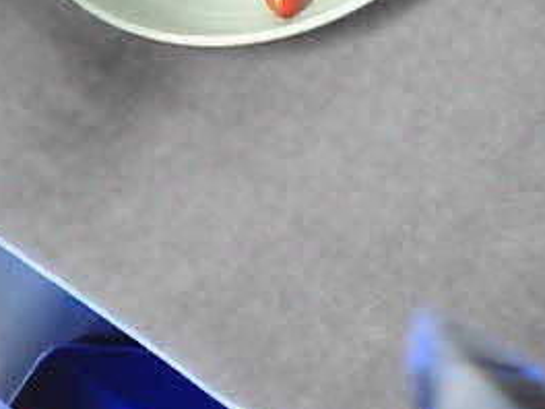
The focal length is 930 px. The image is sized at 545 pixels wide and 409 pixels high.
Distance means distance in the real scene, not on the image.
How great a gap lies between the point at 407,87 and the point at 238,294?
9.5cm

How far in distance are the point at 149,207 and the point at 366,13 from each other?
0.355ft

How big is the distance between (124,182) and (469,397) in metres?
0.25

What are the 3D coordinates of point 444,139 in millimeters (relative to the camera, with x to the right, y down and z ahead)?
(60, -23, 328)

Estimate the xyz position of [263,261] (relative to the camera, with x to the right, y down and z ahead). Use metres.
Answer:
(-0.003, 0.020, 0.332)

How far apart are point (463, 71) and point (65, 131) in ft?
0.50

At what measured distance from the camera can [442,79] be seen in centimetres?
33.3

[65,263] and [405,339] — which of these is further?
[65,263]

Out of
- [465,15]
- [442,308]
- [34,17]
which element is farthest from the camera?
[34,17]

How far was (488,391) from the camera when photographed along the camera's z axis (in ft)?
0.36

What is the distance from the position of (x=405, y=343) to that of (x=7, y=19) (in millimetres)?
206

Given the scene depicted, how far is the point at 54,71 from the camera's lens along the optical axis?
36.7 cm

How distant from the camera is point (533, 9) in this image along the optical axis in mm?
331

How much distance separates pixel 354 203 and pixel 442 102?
47 millimetres

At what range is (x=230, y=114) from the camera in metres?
0.35

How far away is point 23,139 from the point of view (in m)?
0.36

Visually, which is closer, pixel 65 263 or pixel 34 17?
pixel 65 263

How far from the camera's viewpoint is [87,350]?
3.229ft

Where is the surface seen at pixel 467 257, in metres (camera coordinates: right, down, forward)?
(0.065, 0.017, 0.318)

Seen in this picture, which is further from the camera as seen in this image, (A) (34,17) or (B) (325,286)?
(A) (34,17)

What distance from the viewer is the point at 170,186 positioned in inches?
13.63

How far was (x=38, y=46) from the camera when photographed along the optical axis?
14.61 inches

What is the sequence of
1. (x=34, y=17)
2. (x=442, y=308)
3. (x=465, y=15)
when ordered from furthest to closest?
1. (x=34, y=17)
2. (x=465, y=15)
3. (x=442, y=308)
